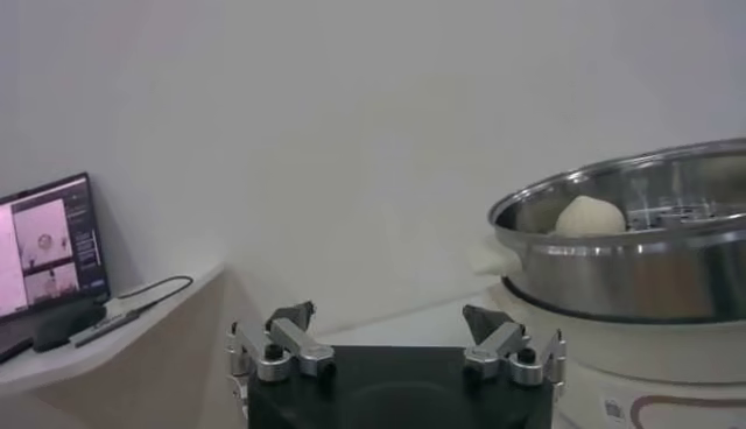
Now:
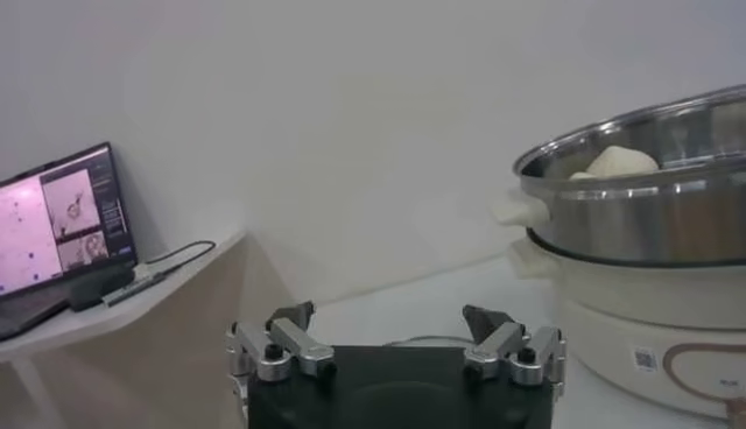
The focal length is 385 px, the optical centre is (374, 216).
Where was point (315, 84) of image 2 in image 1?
[299, 122]
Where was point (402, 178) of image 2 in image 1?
[383, 216]
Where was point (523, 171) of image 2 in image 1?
[498, 221]
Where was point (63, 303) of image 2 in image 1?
[26, 342]
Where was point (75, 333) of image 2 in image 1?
[37, 378]
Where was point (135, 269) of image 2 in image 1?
[107, 305]
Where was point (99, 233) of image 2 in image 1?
[71, 265]
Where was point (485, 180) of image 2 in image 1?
[463, 219]
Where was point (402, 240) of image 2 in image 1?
[382, 277]
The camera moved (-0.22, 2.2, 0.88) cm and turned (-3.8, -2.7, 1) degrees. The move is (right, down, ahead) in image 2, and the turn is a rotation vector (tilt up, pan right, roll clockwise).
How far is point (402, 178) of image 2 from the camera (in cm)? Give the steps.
Same point in image 1: (383, 216)
Lens distortion: small
Corrected for the turn = (383, 216) rotated by (3.8, 2.7, -1) degrees = (401, 190)
Shift in y = 190 - 178 = 12 px
Pixels from centre = 190 - 216 = -26 px
Depth = (focal length * move down - pixels from centre * move ahead) / shift = (385 * 2.2 - (-26) * 0.88) / 12 = (847 - (-22.88)) / 12 = 869.88 / 12 = 72.5 cm
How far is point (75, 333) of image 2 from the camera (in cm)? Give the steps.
Same point in image 1: (37, 378)
Lens distortion: small
Corrected for the turn = (37, 378) rotated by (3.8, 2.7, -1) degrees = (78, 349)
Shift in y = 349 - 333 = 16 px
Pixels from centre = 349 - 216 = 133 px
Depth = (focal length * move down - pixels from centre * move ahead) / shift = (385 * 2.2 - 133 * 0.88) / 16 = (847 - 117.04) / 16 = 729.96 / 16 = 45.6 cm
